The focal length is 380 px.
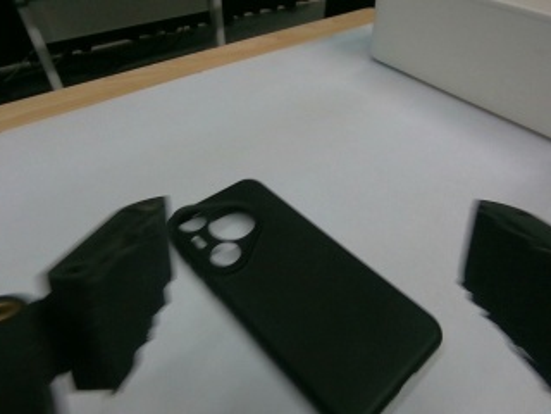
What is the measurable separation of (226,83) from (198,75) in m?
0.039

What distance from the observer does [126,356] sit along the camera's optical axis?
0.073 metres

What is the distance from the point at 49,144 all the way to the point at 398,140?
299 millimetres

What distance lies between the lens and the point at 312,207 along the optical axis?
26.4 centimetres

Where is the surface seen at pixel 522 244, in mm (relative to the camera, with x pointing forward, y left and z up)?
(74, -50, -8)

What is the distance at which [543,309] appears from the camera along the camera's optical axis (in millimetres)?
71

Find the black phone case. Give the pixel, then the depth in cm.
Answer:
[298,292], 20.4 cm

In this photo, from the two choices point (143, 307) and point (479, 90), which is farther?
point (479, 90)

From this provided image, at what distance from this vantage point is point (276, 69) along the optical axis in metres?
0.423

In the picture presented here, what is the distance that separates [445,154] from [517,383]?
187mm

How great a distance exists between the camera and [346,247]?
23.8cm

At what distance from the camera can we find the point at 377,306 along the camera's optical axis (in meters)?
0.197

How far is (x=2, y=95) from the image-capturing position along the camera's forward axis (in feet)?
5.269

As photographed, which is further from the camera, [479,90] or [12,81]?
[12,81]

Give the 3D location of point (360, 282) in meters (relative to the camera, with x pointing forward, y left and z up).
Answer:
(0.208, -0.048, -0.042)

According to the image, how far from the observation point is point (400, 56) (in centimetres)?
40.5

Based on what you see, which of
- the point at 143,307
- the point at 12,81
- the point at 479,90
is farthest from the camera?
the point at 12,81

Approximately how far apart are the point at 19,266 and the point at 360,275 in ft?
0.667
